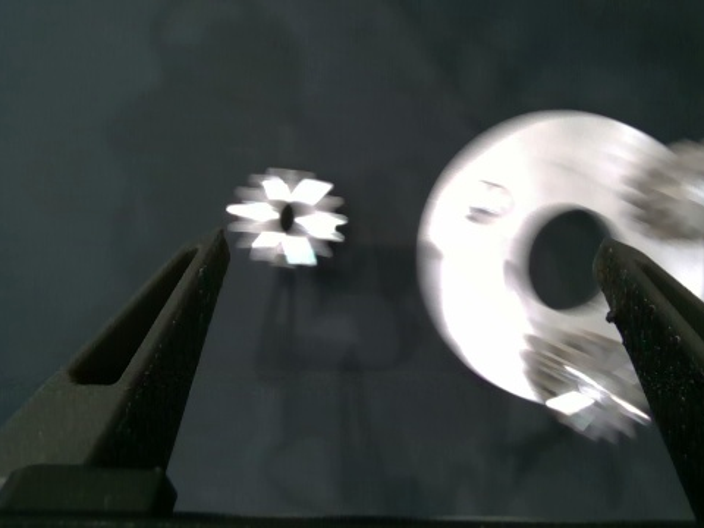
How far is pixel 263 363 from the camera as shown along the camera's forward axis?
22.6 centimetres

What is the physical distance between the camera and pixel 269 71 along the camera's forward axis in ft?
0.734

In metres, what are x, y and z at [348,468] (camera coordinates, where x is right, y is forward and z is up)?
(-0.001, 0.227, -0.098)

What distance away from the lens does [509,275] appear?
215mm

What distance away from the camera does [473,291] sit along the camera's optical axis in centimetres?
21.6

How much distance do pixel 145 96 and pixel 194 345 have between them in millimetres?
166

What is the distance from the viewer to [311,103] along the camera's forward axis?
22.4 cm

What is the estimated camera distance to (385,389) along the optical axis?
226 mm

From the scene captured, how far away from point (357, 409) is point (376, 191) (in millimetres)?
104

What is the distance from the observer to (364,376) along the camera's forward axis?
226mm

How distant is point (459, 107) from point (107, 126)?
16.5cm

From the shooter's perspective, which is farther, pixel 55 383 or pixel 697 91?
pixel 697 91

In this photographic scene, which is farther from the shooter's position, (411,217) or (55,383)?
(411,217)

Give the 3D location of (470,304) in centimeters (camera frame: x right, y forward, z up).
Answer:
(5.4, 21.6, -1.8)

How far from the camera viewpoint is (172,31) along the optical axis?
224 mm

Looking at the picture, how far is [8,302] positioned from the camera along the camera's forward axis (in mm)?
228

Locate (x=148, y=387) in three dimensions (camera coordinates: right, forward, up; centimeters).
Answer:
(-3.4, 8.1, -2.1)

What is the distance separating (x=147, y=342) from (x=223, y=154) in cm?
15.5

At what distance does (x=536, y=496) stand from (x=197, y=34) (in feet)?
0.896

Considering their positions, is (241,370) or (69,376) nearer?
(69,376)

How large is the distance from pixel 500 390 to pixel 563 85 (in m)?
0.149
